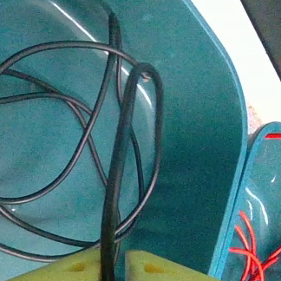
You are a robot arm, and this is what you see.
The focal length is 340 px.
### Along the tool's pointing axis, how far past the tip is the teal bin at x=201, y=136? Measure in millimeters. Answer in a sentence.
The forward distance from the fingertips along the gripper's pointing direction to the teal bin at x=201, y=136 is 124 mm.

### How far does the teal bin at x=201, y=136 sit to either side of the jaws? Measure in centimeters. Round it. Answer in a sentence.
Taken left-right from the claw, the teal bin at x=201, y=136 is located 5 cm right.

